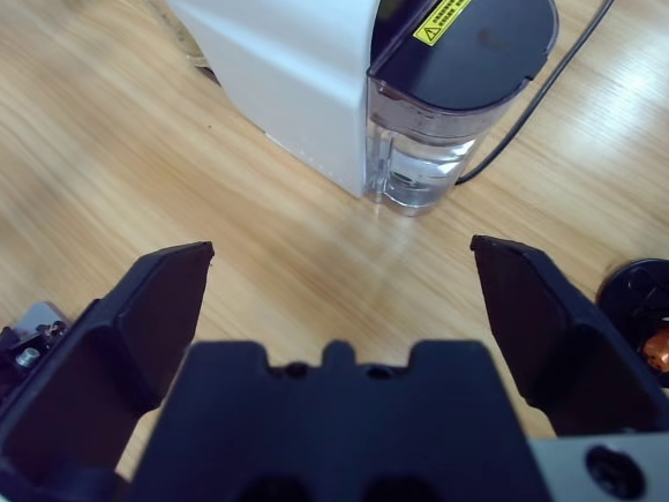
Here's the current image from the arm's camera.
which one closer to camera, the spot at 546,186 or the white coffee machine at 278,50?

I'd say the white coffee machine at 278,50.

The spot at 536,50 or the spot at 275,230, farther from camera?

The spot at 275,230 is the farther one.

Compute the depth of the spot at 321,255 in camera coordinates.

33.1 cm, roughly.

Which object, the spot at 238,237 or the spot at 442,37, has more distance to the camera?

The spot at 238,237, I'd say.

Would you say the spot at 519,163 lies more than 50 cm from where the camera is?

no

